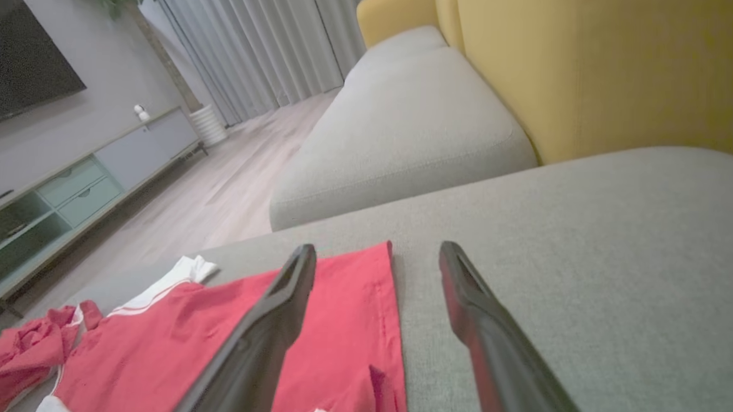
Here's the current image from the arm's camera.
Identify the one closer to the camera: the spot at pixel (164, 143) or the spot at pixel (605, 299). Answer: the spot at pixel (605, 299)
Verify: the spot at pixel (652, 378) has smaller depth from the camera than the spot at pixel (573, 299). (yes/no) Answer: yes
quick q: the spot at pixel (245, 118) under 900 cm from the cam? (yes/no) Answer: yes
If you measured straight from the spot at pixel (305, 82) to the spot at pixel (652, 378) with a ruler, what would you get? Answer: 396.9 cm
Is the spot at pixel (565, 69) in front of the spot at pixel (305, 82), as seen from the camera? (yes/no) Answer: yes
